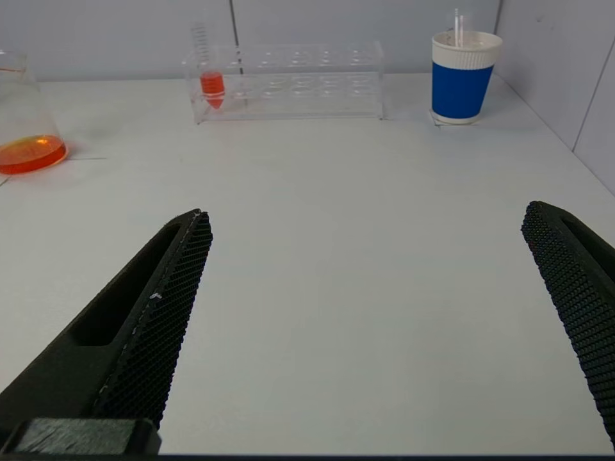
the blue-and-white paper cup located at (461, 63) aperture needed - 6.3 centimetres
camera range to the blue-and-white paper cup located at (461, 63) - 45.1 centimetres
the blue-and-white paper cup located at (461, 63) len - 10.8 centimetres
